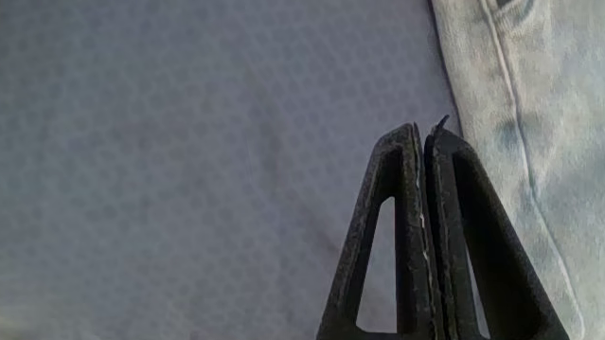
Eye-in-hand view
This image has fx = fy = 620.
1. Can you tell how far the spot at pixel <392, 152> is from the camera?
[a] 212 millimetres
[b] 116 millimetres
[c] 388 millimetres
[b]
2. camera to the spot at pixel <597, 213> distance pls
[a] 305 millimetres
[b] 202 millimetres
[a]
3. What's the depth to the spot at pixel <453, 216>?
[a] 99 millimetres
[b] 426 millimetres
[c] 262 millimetres
[d] 161 millimetres
[a]
4. In this image, which is closer: the spot at pixel <78, 108> or the spot at pixel <542, 113>?
[a] the spot at pixel <542, 113>
[b] the spot at pixel <78, 108>
[b]
